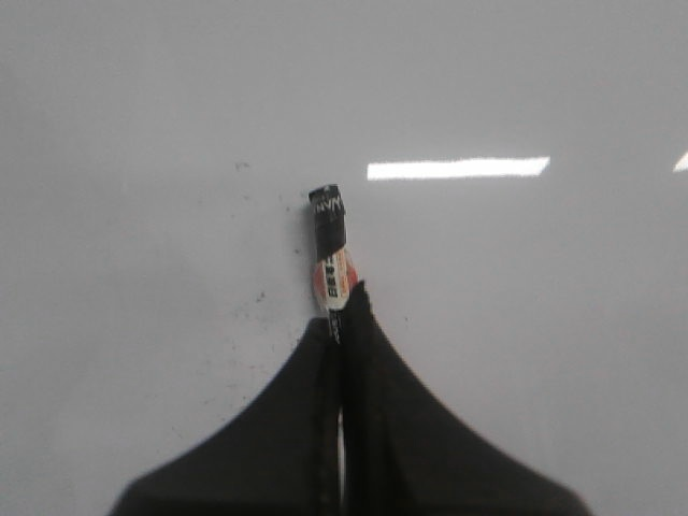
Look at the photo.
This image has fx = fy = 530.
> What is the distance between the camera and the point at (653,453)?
~15.0 inches
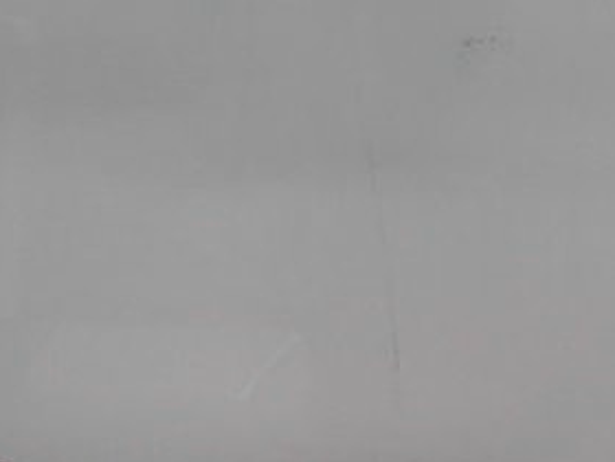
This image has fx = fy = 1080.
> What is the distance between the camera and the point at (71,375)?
~13.3 inches
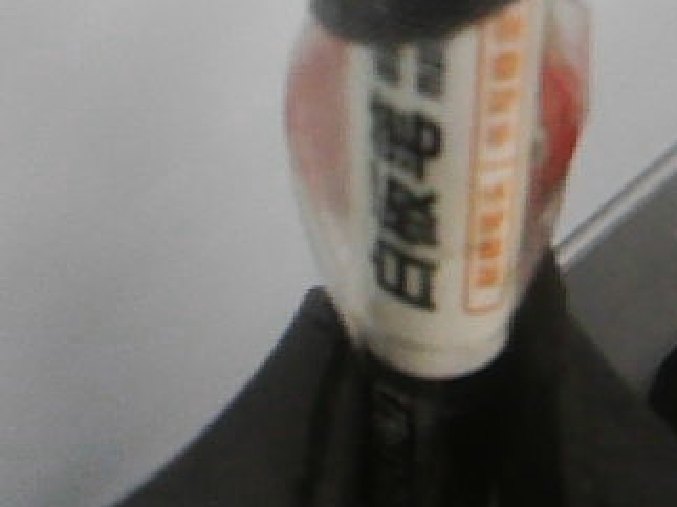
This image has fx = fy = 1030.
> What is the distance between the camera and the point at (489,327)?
~3.9 inches
